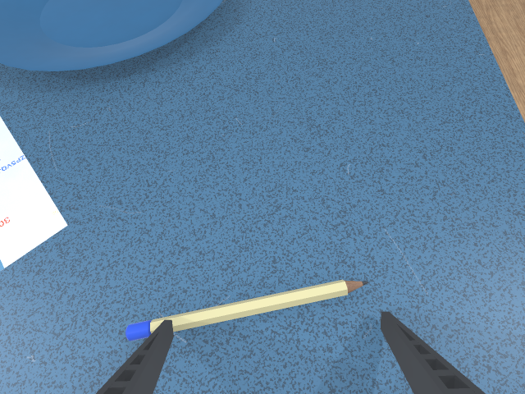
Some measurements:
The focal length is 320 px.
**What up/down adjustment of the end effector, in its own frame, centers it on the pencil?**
6 millimeters up.

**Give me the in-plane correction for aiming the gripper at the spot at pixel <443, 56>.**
142 millimeters to the right / 155 millimeters up.

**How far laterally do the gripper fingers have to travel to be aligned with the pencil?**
16 millimeters to the left.

